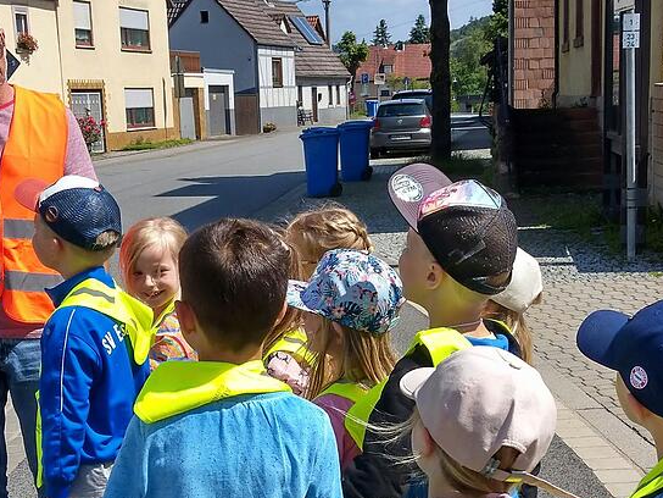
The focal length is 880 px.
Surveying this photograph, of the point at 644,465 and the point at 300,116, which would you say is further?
the point at 300,116

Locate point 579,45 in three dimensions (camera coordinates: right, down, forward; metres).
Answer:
(4.15, -3.40, 14.81)

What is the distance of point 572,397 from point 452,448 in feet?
12.2

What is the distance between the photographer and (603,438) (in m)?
4.57

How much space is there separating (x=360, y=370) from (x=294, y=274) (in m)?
0.46

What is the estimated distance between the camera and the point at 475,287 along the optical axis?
2.34m

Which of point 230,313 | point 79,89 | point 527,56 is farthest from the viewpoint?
point 79,89

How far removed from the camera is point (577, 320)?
6747 millimetres

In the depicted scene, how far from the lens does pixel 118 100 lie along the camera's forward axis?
32.9m

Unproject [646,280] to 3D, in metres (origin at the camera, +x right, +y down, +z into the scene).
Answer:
(2.76, 0.27, 7.77)

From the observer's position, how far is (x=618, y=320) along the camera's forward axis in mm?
2189

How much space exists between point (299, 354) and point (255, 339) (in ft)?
3.17

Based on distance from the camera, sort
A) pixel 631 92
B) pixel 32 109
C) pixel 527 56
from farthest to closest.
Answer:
pixel 527 56 > pixel 631 92 > pixel 32 109

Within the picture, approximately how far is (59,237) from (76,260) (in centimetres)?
9

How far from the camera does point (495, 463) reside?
5.57 feet

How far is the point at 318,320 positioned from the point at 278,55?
4945 centimetres

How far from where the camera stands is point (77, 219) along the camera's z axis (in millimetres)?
2626

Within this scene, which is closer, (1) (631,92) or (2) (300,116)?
(1) (631,92)

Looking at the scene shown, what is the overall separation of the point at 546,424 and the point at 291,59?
173 ft

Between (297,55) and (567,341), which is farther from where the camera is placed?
(297,55)

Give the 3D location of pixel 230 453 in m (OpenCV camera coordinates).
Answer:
(-0.21, 0.42, 1.81)

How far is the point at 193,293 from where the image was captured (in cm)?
188

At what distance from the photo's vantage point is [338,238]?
3.12 meters
